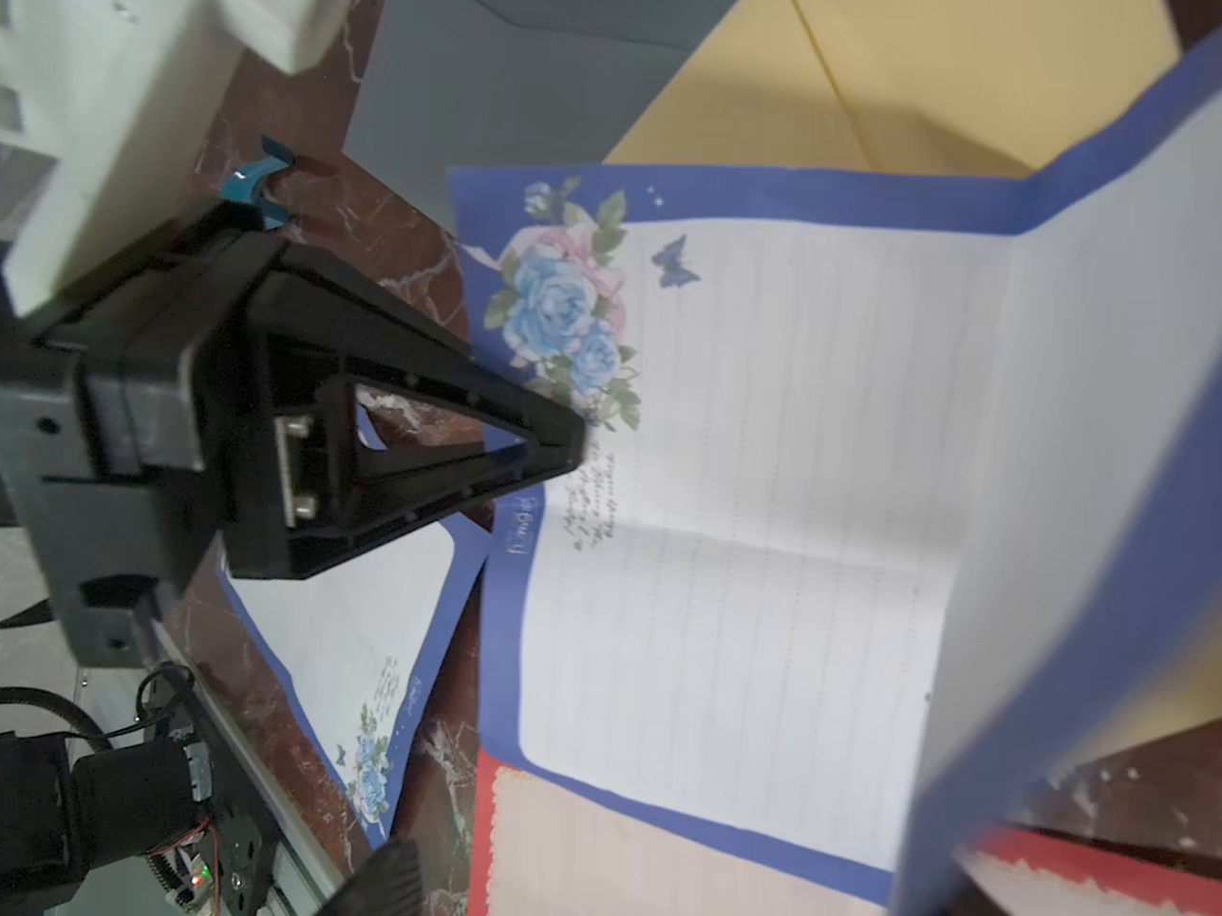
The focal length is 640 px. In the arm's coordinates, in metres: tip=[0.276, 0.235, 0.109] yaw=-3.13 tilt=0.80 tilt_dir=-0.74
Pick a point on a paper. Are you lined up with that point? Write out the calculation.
Paper: pixel (352, 629)
Spot straight below the gripper: (867, 727)
Error right in the picture ≈ -0.262 m
Error up in the picture ≈ 0.003 m
Picture right, in the arm's axes = (cos(yaw), sin(yaw)) = (cos(-3.13), sin(-3.13)) = (-1.000, -0.012)
Picture up, in the arm's axes = (-sin(yaw), cos(yaw)) = (0.012, -1.000)
Move = error right × picture right + error up × picture up = -0.262 × (-1.000, -0.012) + 0.003 × (0.012, -1.000) = (0.262, 0.000) m
New position = tip + move = (0.276, 0.235) + (0.262, 0.000) = (0.538, 0.235) m
Distance to move = √(0.262² + 0.000²) = 0.262 m
Lined up (within 0.02 m)? 0.262 ≥ 0.02, so no
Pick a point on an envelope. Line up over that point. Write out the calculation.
Envelope: pixel (903, 52)
Spot straight below the gripper: (867, 727)
Error right in the picture ≈ 0.011 m
Error up in the picture ≈ 0.168 m
Picture right, in the arm's axes = (cos(yaw), sin(yaw)) = (cos(-3.13), sin(-3.13)) = (-1.000, -0.012)
Picture up, in the arm's axes = (-sin(yaw), cos(yaw)) = (0.012, -1.000)
Move = error right × picture right + error up × picture up = 0.011 × (-1.000, -0.012) + 0.168 × (0.012, -1.000) = (-0.009, -0.168) m
New position = tip + move = (0.276, 0.235) + (-0.009, -0.168) = (0.267, 0.067) m
Distance to move = √((-0.009)² + (-0.168)²) = 0.168 m
Lined up already (within 0.02 m)? 0.168 ≥ 0.02, so no
